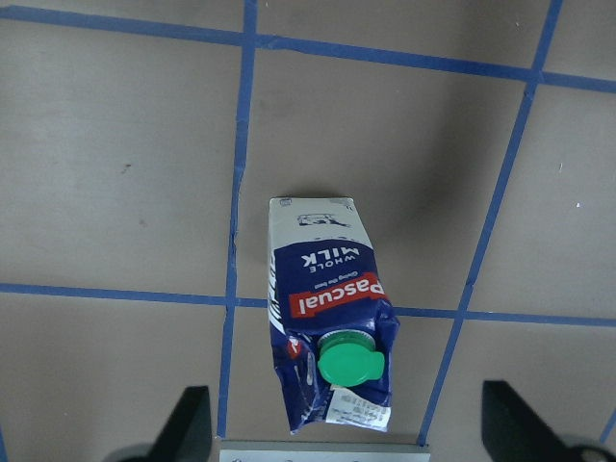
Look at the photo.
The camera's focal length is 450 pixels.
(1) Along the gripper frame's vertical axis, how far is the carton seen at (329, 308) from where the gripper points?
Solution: Approximately 7 millimetres up.
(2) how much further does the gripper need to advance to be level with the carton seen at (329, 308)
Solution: I'd say 89 millimetres.
